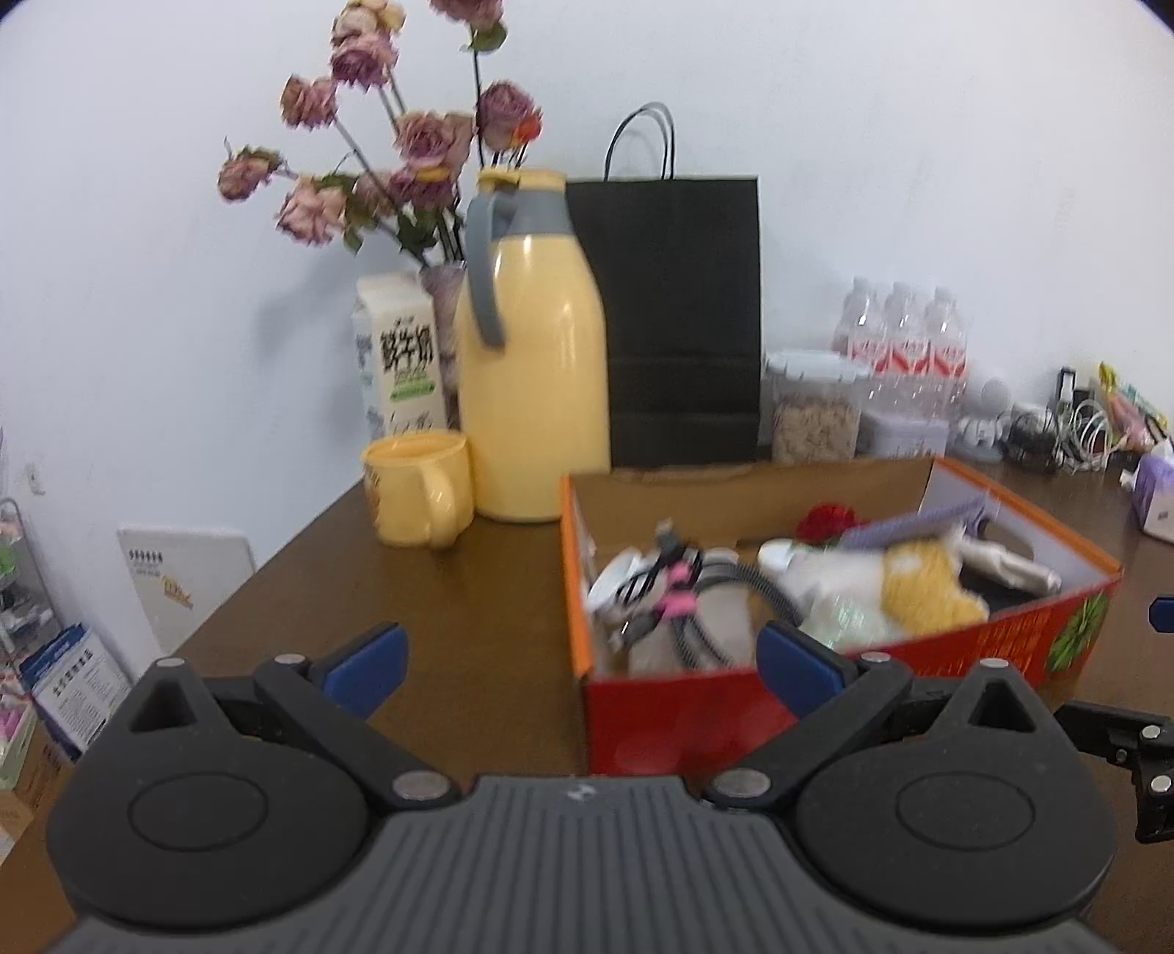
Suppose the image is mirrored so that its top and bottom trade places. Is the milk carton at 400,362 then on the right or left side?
left

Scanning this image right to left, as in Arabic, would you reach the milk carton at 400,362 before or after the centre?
after

